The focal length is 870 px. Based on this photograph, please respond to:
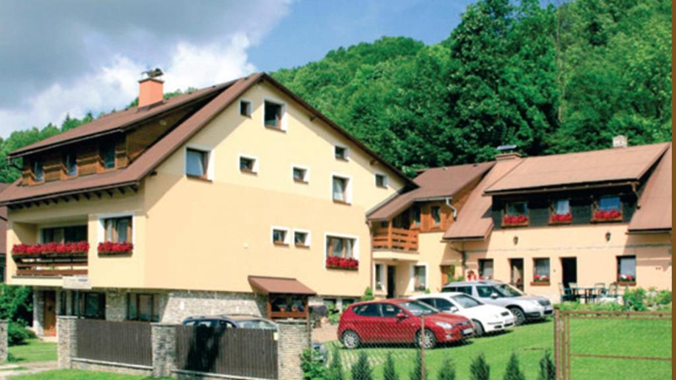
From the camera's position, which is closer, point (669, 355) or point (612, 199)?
point (669, 355)

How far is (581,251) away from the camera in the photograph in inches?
1500

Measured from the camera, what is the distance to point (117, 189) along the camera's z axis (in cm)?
3347

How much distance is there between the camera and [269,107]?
38.5 metres

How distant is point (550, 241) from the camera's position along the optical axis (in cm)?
3909

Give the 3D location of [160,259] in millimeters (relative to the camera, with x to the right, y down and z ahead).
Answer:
(-6707, 2625, 32875)

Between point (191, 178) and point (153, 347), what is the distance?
12.6 metres

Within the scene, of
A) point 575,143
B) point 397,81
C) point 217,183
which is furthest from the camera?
point 397,81

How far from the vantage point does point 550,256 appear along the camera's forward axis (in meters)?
39.0

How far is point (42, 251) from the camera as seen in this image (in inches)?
1453

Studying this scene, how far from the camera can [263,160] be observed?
3747 centimetres

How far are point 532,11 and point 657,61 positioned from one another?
10.3m

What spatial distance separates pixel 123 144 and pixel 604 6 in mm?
52719

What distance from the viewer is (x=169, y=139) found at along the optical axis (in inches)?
1373

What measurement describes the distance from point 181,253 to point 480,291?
37.7 feet

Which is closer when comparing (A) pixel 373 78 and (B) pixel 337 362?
(B) pixel 337 362

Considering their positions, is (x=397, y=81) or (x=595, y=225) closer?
(x=595, y=225)

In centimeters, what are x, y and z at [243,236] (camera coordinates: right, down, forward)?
(-392, 193, 3612)

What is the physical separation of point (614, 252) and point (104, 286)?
69.2 feet

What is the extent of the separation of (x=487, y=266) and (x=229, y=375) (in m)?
22.9

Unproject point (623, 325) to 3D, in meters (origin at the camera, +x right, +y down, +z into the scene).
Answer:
(8.62, 4.10, 26.33)

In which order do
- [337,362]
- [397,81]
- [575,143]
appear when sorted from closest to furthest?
1. [337,362]
2. [575,143]
3. [397,81]

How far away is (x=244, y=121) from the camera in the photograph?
36719mm
